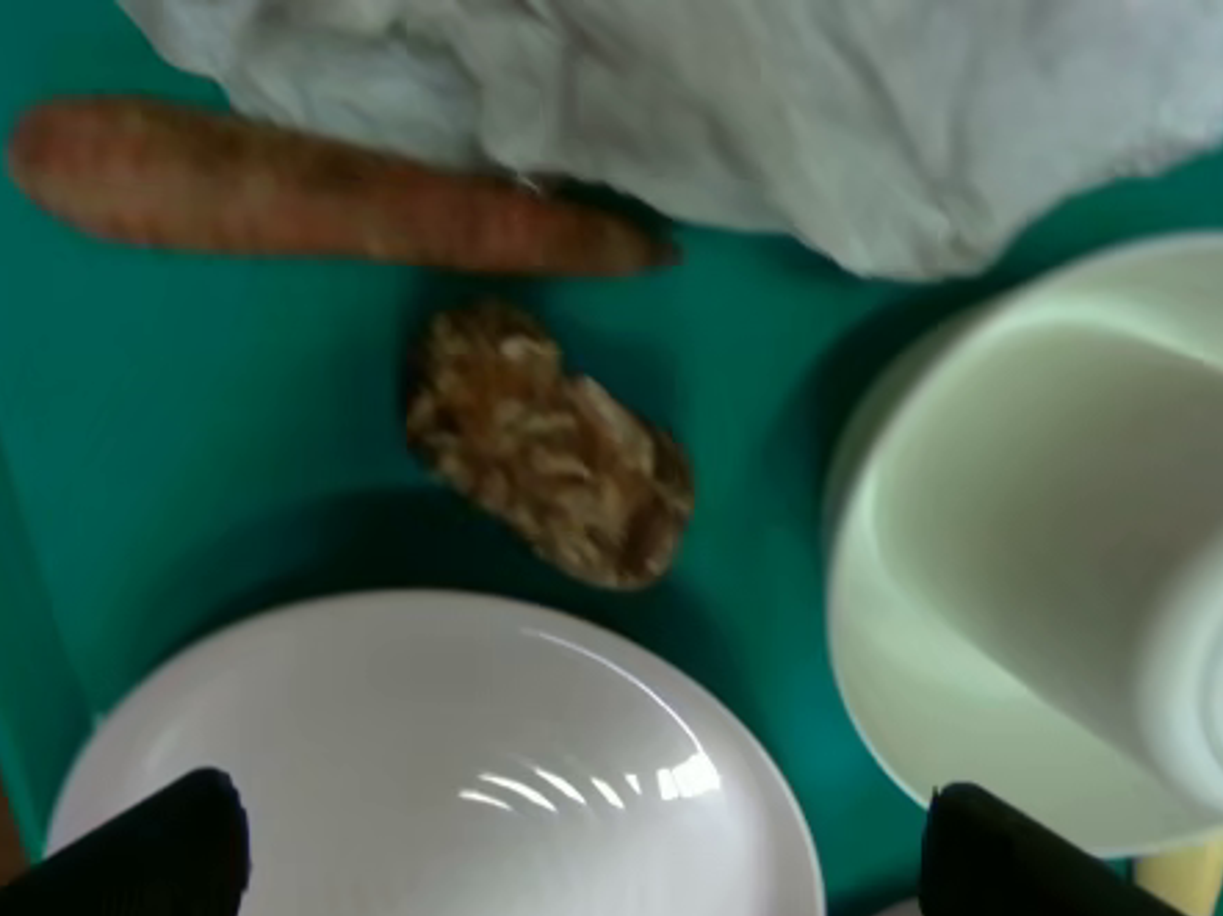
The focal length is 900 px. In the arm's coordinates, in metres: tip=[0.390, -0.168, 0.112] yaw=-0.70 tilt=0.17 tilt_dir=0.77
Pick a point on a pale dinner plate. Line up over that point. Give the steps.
Pale dinner plate: at (532, 834)
Spot straight below the gripper: (575, 542)
Error right in the image ≈ -0.009 m
Error up in the image ≈ -0.085 m
Image right, in the arm's axes = (cos(yaw), sin(yaw)) = (cos(-0.70), sin(-0.70)) = (0.765, -0.644)
Image up, in the arm's axes = (-sin(yaw), cos(yaw)) = (0.644, 0.765)
Move = error right × image right + error up × image up = -0.009 × (0.765, -0.644) + (-0.085) × (0.644, 0.765) = (-0.062, -0.059) m
New position = tip + move = (0.390, -0.168) + (-0.062, -0.059) = (0.328, -0.227) m
Distance to move = √((-0.062)² + (-0.059)²) = 0.086 m
Lined up already (within 0.02 m)? 0.086 ≥ 0.02, so no
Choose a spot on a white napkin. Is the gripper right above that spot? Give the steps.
White napkin: at (875, 125)
Spot straight below the gripper: (575, 542)
Error right in the image ≈ 0.047 m
Error up in the image ≈ 0.078 m
Image right, in the arm's axes = (cos(yaw), sin(yaw)) = (cos(-0.70), sin(-0.70)) = (0.765, -0.644)
Image up, in the arm's axes = (-sin(yaw), cos(yaw)) = (0.644, 0.765)
Move = error right × image right + error up × image up = 0.047 × (0.765, -0.644) + 0.078 × (0.644, 0.765) = (0.086, 0.029) m
New position = tip + move = (0.390, -0.168) + (0.086, 0.029) = (0.476, -0.139) m
Distance to move = √(0.086² + 0.029²) = 0.091 m
Lined up (within 0.02 m)? 0.091 ≥ 0.02, so no
